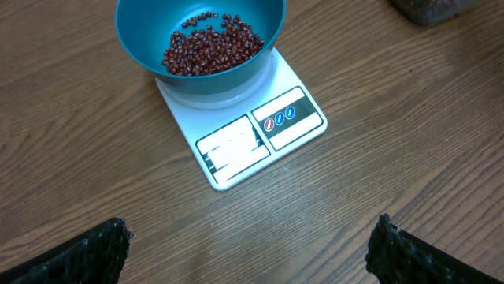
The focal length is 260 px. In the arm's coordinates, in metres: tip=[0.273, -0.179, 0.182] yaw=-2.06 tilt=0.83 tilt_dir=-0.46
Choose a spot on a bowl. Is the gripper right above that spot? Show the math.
Bowl: pixel (150, 19)
Going straight down, the gripper lands at: (256, 238)
Error right in the image ≈ -0.121 m
Error up in the image ≈ 0.230 m
Image right, in the arm's axes = (cos(yaw), sin(yaw)) = (cos(-2.06), sin(-2.06)) = (-0.470, -0.883)
Image up, in the arm's axes = (-sin(yaw), cos(yaw)) = (0.883, -0.470)
Move = error right * image right + error up * image up = -0.121 * (-0.470, -0.883) + 0.230 * (0.883, -0.470) = (0.260, -0.001) m
New position = tip + move = (0.273, -0.179) + (0.260, -0.001) = (0.533, -0.180) m
Length of the move = sqrt(0.260^2 + (-0.001)^2) = 0.260 m
Lined up (within 0.02 m)? 0.260 >= 0.02, so no
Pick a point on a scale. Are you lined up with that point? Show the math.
Scale: pixel (246, 125)
Going straight down, the gripper lands at: (256, 238)
Error right in the image ≈ -0.012 m
Error up in the image ≈ 0.121 m
Image right, in the arm's axes = (cos(yaw), sin(yaw)) = (cos(-2.06), sin(-2.06)) = (-0.470, -0.883)
Image up, in the arm's axes = (-sin(yaw), cos(yaw)) = (0.883, -0.470)
Move = error right * image right + error up * image up = -0.012 * (-0.470, -0.883) + 0.121 * (0.883, -0.470) = (0.112, -0.046) m
New position = tip + move = (0.273, -0.179) + (0.112, -0.046) = (0.385, -0.225) m
Length of the move = sqrt(0.112^2 + (-0.046)^2) = 0.121 m
Lined up (within 0.02 m)? 0.121 >= 0.02, so no
